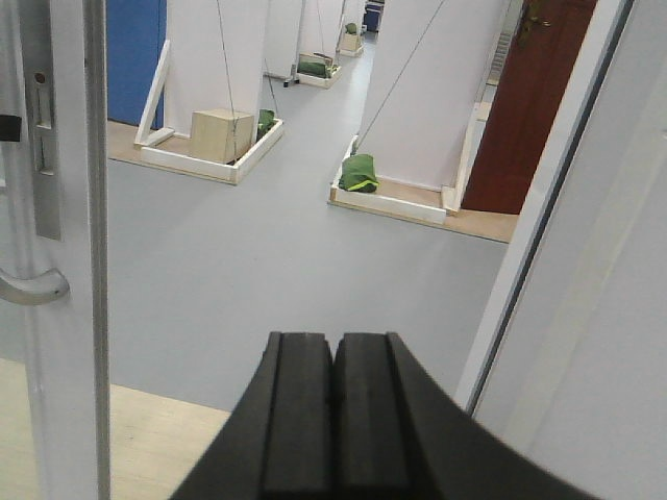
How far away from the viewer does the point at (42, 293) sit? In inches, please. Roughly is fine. 21 in
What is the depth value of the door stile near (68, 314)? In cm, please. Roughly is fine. 58 cm
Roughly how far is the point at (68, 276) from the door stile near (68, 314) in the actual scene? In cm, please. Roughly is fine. 5 cm
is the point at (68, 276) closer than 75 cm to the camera yes
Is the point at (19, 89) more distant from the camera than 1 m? no
